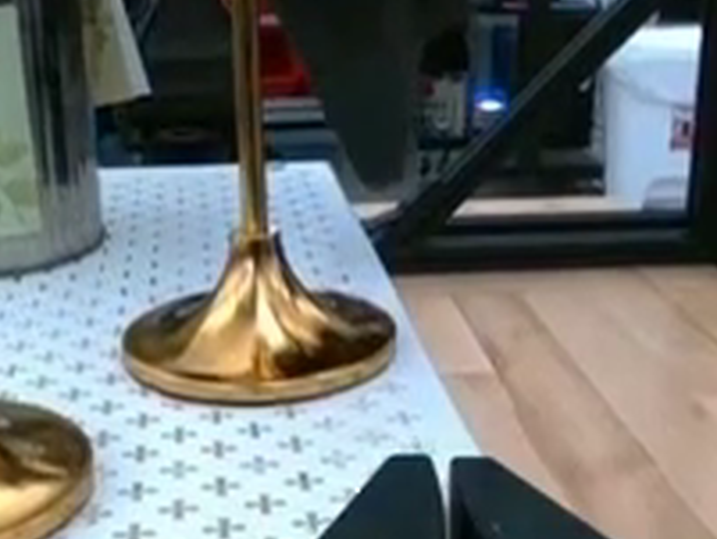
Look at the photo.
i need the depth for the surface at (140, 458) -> Approximately 232 mm.
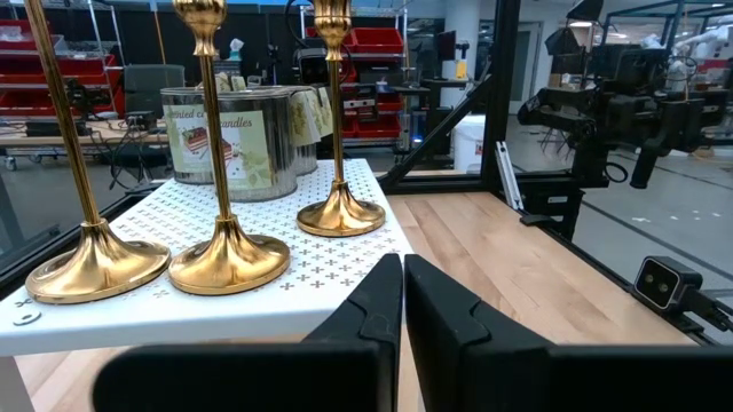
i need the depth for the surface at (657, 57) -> Approximately 660 mm.
